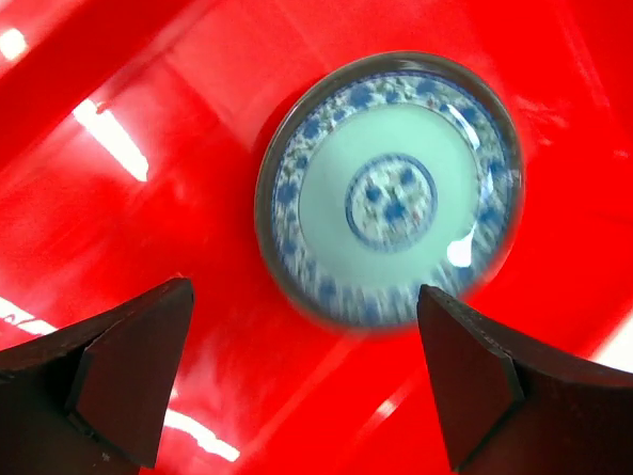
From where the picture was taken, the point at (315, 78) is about 0.22 m away.
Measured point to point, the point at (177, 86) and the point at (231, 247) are 0.08 m apart.
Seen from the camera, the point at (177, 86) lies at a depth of 0.20 m.
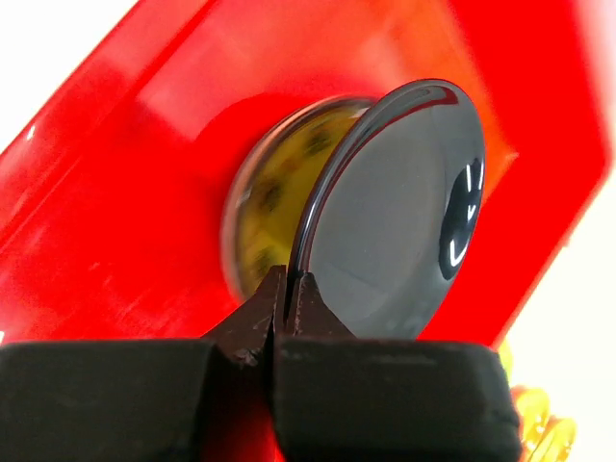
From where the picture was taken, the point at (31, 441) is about 0.03 m away.
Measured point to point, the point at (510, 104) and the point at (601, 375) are 0.62 m apart.
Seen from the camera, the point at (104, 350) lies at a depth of 0.03 m.
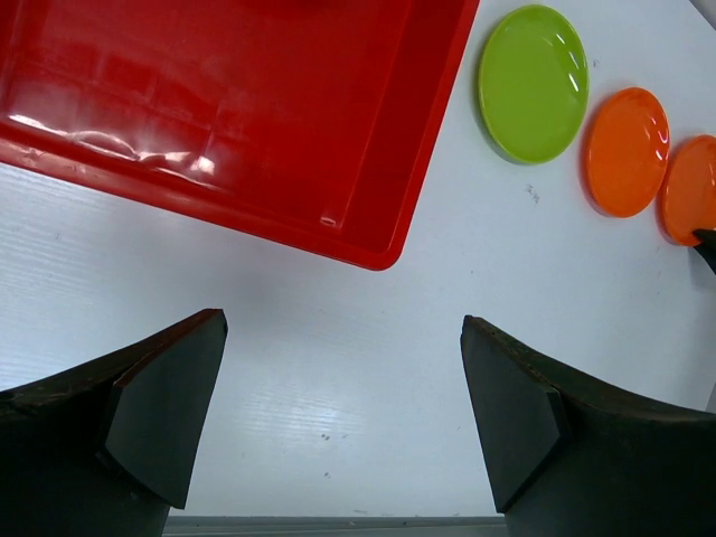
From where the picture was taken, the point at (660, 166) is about 0.56 m away.
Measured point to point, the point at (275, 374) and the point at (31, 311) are 0.19 m apart.
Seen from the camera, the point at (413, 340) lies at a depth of 0.45 m.
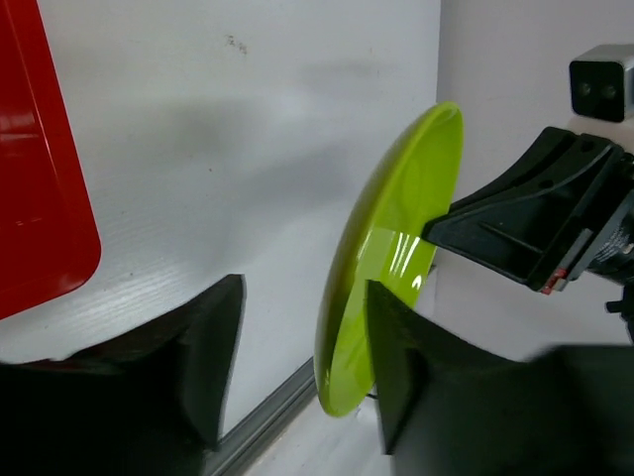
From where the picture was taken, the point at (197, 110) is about 0.32 m away.
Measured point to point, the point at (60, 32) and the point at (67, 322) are 0.18 m apart.
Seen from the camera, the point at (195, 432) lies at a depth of 0.08 m.
